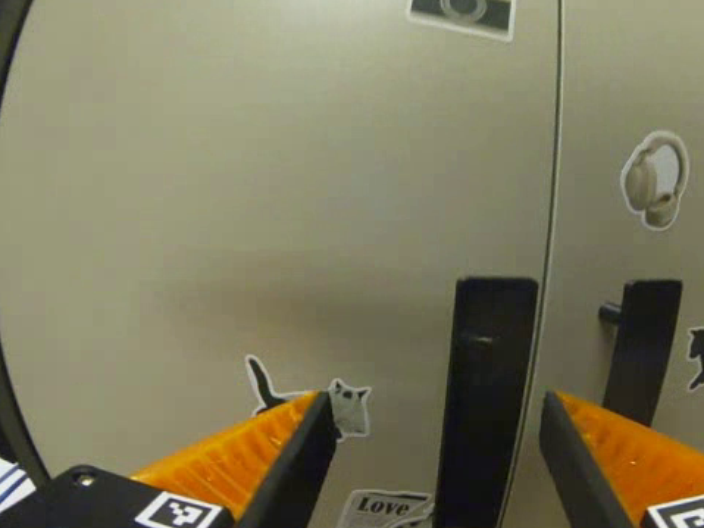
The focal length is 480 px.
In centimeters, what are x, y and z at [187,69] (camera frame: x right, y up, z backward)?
(-6.9, 8.3, -16.5)

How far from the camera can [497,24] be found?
16.6 centimetres

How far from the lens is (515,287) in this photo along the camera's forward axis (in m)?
0.187

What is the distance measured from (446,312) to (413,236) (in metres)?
0.038

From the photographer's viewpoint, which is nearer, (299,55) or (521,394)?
(299,55)

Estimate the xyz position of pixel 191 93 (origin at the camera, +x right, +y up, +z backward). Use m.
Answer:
(-0.066, 0.072, -0.167)

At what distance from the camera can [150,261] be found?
178 millimetres

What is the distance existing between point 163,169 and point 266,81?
0.056 meters

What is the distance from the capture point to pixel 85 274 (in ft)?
0.585

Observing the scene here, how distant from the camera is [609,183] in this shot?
181 mm

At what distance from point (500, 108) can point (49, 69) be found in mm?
201

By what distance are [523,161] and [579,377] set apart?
0.118m

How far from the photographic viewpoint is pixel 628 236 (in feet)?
0.610

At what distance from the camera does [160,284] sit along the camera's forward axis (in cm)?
18.0

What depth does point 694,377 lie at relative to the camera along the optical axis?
0.204 m

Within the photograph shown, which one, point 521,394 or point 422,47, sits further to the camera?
point 521,394

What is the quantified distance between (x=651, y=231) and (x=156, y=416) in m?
0.247

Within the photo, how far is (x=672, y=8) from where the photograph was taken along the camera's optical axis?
165 mm

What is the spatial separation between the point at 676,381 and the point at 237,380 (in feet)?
0.721

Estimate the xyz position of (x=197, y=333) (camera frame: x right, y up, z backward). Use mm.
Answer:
(-64, -33, -185)
